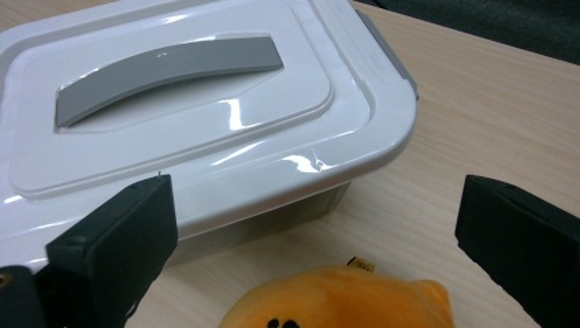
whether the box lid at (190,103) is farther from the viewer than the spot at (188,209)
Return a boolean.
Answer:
True
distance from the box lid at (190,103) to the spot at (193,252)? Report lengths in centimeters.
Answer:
About 13.6 cm.
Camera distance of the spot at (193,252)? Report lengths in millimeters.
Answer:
The spot at (193,252) sits about 242 mm away.
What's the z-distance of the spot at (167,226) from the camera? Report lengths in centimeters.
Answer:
About 8.1 cm.
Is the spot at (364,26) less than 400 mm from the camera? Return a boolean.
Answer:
True
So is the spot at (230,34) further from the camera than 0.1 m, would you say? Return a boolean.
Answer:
True
